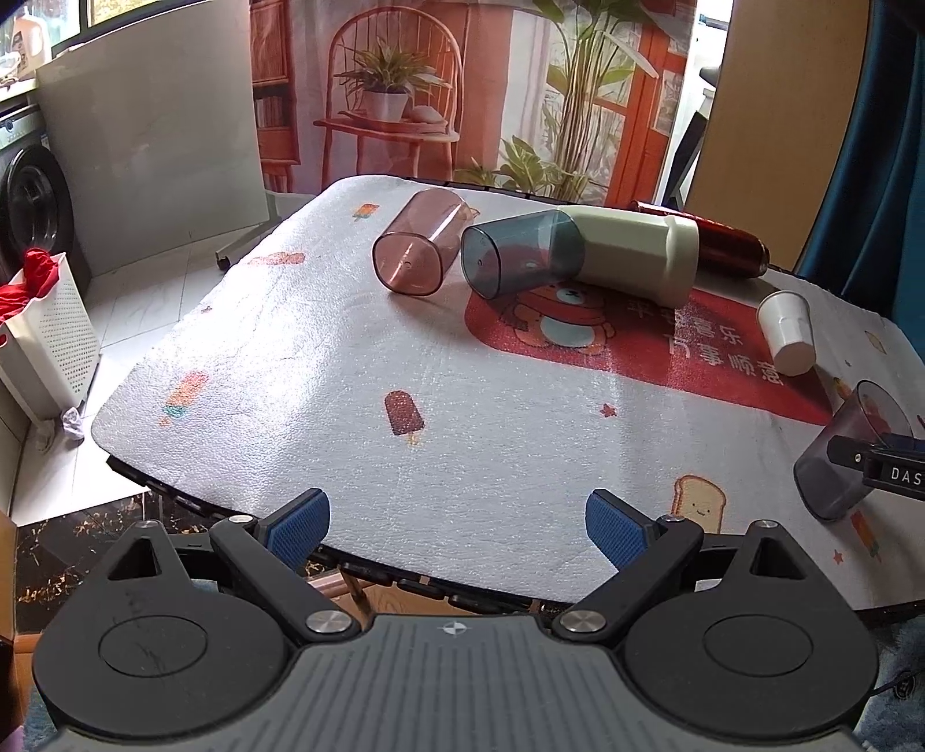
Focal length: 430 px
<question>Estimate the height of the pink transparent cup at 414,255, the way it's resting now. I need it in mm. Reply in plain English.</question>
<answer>I'd say 64 millimeters.</answer>
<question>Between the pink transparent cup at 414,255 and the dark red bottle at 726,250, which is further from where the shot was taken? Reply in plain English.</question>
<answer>The dark red bottle lies farther out.</answer>
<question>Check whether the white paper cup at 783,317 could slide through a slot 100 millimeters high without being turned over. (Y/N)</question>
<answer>Y</answer>
